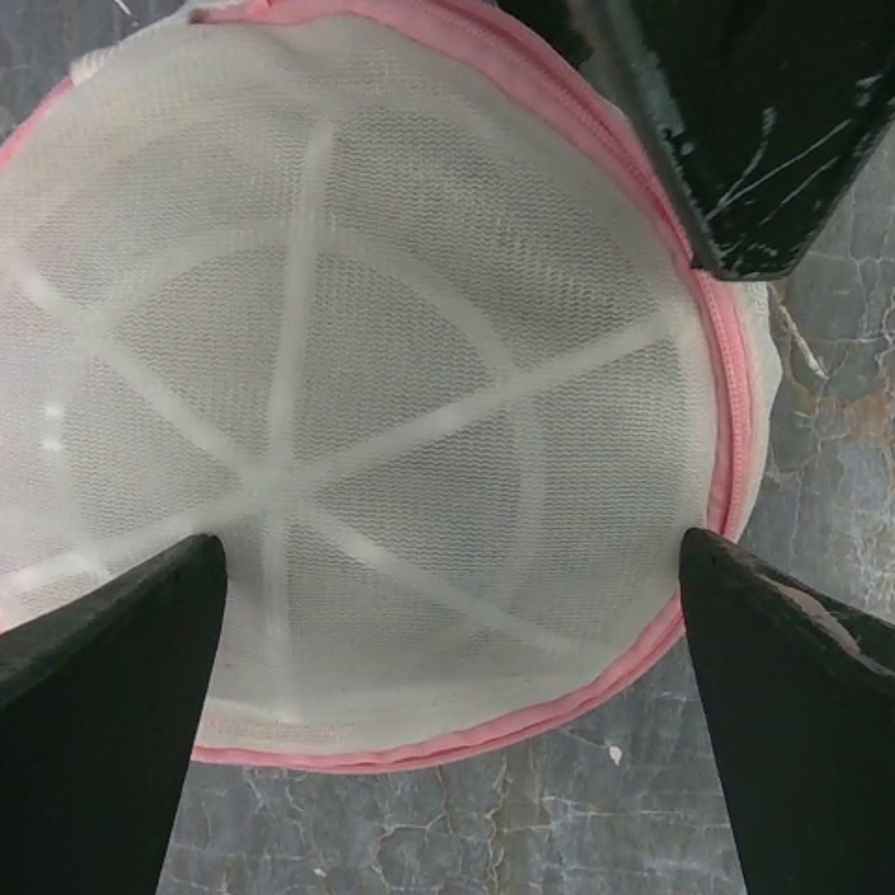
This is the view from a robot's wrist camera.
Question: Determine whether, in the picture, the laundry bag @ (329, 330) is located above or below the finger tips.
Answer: above

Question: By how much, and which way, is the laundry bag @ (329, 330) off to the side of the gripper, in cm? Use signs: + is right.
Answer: -2.0

